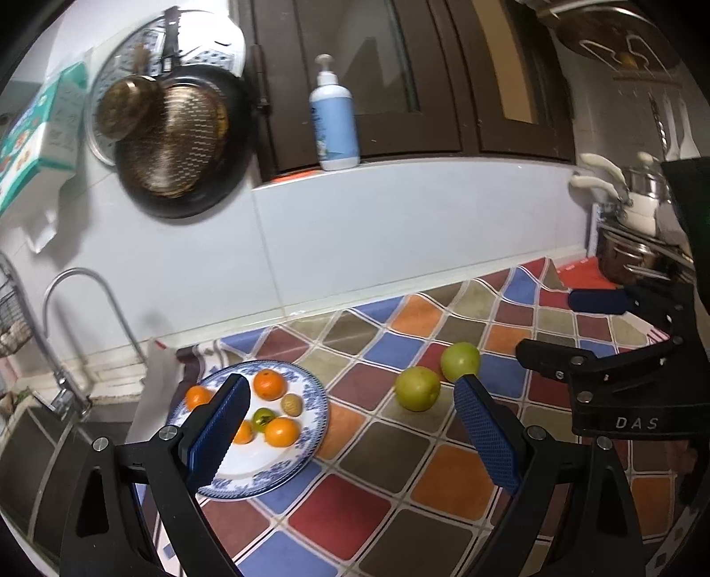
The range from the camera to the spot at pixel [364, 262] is 417mm.
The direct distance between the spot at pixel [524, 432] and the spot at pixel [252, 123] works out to 398mm.
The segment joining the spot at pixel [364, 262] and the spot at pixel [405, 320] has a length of 111mm.
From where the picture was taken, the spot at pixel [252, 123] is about 286mm away.
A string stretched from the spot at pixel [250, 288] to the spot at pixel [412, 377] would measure 271mm.
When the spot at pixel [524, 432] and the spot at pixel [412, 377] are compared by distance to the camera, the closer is the spot at pixel [524, 432].
